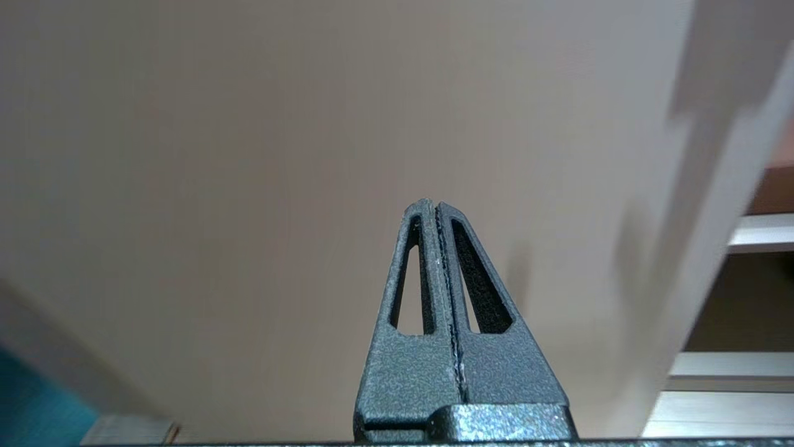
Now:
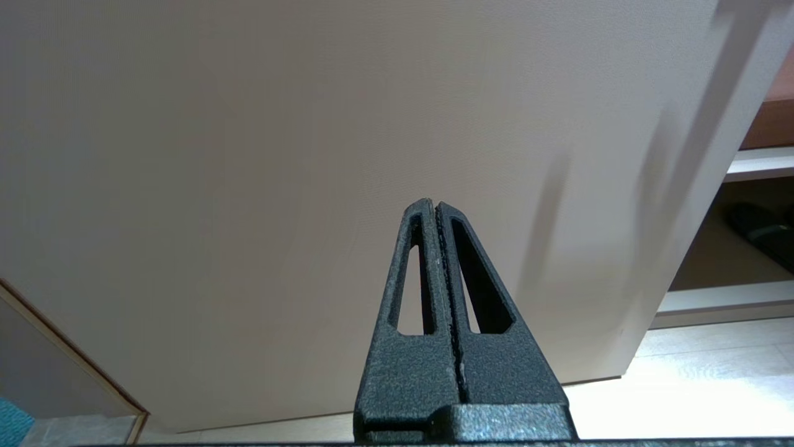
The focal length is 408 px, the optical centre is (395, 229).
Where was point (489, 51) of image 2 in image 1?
[427, 148]
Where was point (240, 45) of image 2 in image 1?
[198, 149]
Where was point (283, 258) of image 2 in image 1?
[268, 314]
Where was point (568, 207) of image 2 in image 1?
[539, 283]
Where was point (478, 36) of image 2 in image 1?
[414, 135]
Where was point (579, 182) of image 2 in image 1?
[547, 261]
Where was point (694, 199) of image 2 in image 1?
[686, 280]
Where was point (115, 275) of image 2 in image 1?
[132, 320]
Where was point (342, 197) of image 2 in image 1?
[310, 268]
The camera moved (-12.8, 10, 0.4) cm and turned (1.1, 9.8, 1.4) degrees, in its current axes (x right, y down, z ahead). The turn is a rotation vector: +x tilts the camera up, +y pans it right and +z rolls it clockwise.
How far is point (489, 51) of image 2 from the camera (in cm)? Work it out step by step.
Same point in image 1: (427, 148)
Lens distortion: small
Corrected for the turn = (427, 148) rotated by (-1.1, -9.8, -1.4) degrees = (355, 156)
Disparity in x = 355 − 489 = -134 px
Pixels from centre = 355 − 395 = -40 px
Depth = (focal length × move right − pixels from centre × move ahead) ÷ disparity = (408 × (-12.8) − (-40) × 0.4) ÷ (-134) = (-5222.4 − (-16)) ÷ (-134) = -5206.4 ÷ (-134) = 38.9 cm
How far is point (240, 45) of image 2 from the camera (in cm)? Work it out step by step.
Same point in image 1: (198, 149)
Lens distortion: small
Corrected for the turn = (198, 149) rotated by (-1.1, -9.8, -1.4) degrees = (102, 155)
Disparity in x = 102 − 240 = -138 px
Pixels from centre = 102 − 395 = -293 px
Depth = (focal length × move right − pixels from centre × move ahead) ÷ disparity = (408 × (-12.8) − (-293) × 0.4) ÷ (-138) = (-5222.4 − (-117.2)) ÷ (-138) = -5105.2 ÷ (-138) = 37.0 cm
